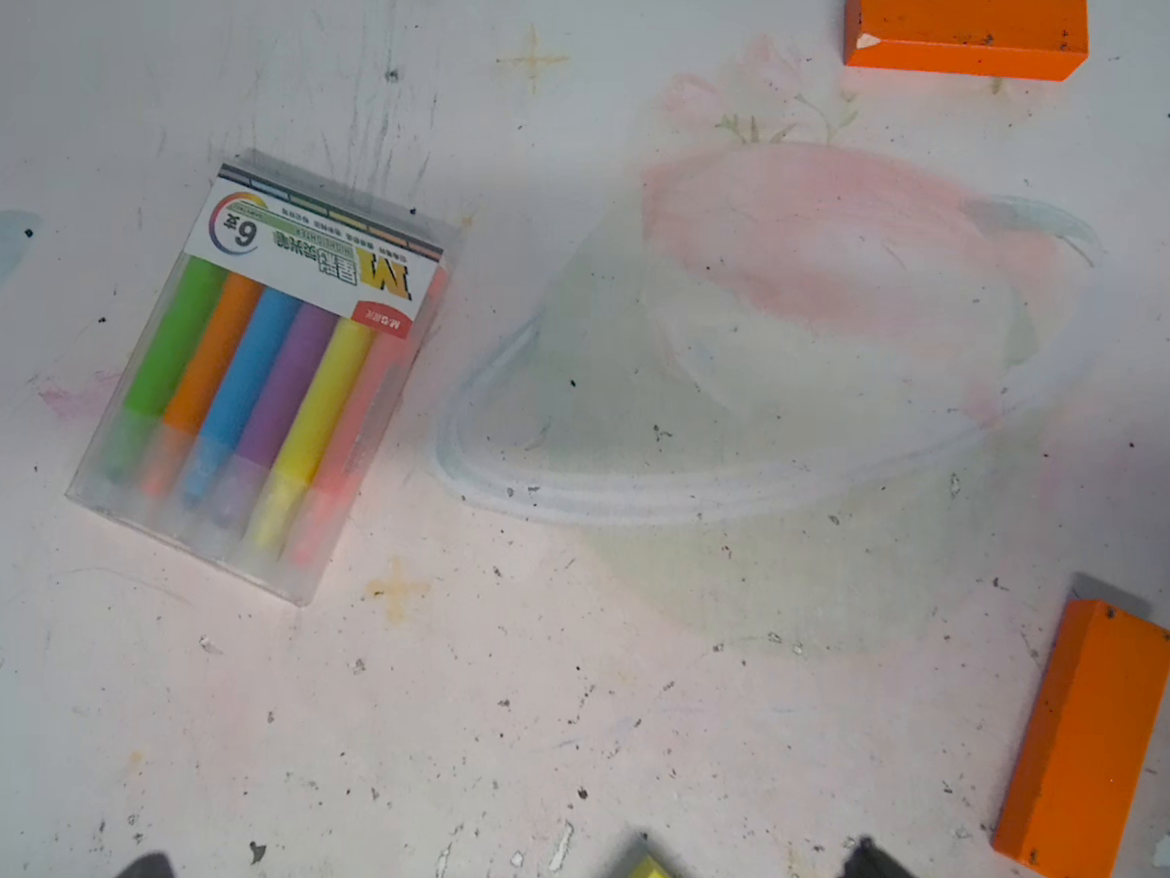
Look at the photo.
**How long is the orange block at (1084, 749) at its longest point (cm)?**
8.7

